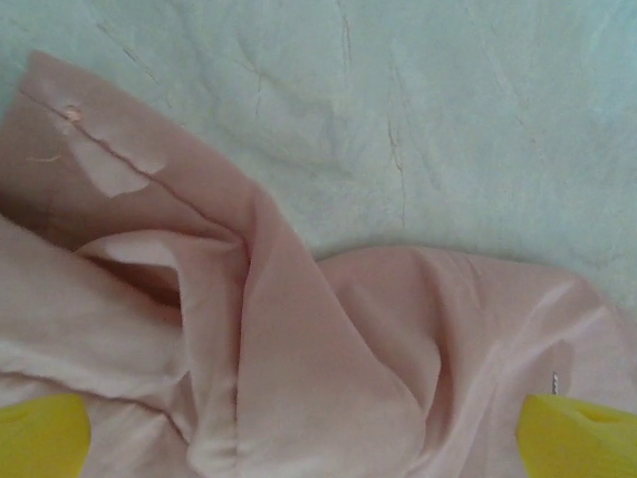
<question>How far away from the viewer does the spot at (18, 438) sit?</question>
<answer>It's roughly 6.9 centimeters from the lens.</answer>
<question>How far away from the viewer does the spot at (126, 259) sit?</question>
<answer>It's roughly 12.0 centimeters from the lens.</answer>
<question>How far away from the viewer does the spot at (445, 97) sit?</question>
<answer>It's roughly 20.6 centimeters from the lens.</answer>
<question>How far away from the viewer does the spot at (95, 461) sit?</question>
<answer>It's roughly 15.9 centimeters from the lens.</answer>
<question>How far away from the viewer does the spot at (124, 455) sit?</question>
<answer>It's roughly 16.5 centimeters from the lens.</answer>
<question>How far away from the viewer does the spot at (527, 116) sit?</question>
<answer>It's roughly 23.6 centimeters from the lens.</answer>
